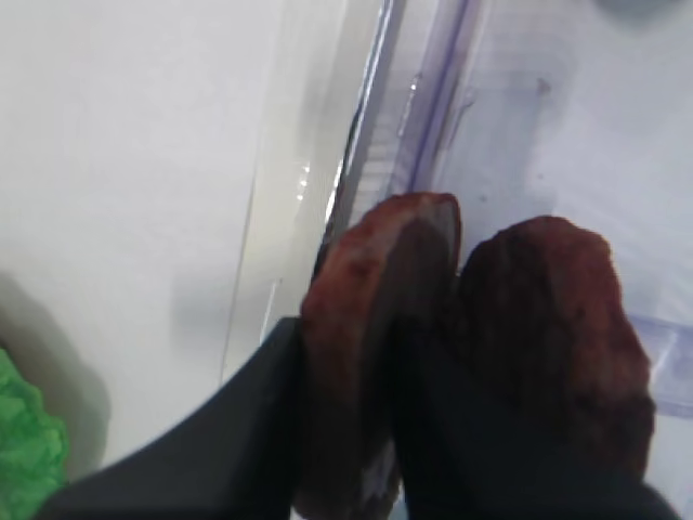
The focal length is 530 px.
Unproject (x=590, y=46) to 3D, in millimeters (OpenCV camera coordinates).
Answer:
(78, -64, 172)

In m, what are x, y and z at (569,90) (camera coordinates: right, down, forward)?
(0.072, -0.050, 0.175)

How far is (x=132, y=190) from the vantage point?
0.168m

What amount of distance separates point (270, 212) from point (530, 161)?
0.089 m

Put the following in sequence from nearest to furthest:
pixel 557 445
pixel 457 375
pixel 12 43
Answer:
pixel 557 445
pixel 457 375
pixel 12 43

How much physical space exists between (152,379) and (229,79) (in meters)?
0.103

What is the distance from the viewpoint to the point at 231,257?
0.175 metres

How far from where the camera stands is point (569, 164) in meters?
0.180

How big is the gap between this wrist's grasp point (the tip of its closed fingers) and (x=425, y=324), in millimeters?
30

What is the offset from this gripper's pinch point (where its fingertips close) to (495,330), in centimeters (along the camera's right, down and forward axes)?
(3.9, -0.2, 1.7)

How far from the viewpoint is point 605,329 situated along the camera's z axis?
101 mm

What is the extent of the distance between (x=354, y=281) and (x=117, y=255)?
0.103m

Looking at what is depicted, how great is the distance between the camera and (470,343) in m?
0.154

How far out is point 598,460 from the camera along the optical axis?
9.3 centimetres

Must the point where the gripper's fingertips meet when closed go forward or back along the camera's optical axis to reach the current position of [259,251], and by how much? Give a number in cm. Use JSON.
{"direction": "forward", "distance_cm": 5.2}

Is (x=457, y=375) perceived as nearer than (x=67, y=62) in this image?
Yes

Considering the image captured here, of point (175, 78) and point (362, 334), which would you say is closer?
point (362, 334)

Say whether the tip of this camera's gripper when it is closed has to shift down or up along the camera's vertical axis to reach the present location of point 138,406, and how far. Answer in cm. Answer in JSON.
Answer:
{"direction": "down", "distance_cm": 3.1}

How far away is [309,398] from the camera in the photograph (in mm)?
102

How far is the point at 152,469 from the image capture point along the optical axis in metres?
0.062

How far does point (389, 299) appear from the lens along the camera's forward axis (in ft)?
0.366

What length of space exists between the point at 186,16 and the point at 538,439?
14.8 centimetres

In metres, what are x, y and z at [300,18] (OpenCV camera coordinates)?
(-0.015, -0.068, 0.161)

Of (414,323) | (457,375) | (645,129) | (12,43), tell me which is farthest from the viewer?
(645,129)

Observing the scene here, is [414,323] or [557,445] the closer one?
[557,445]

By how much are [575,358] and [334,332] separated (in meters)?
0.045

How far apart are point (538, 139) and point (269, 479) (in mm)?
146
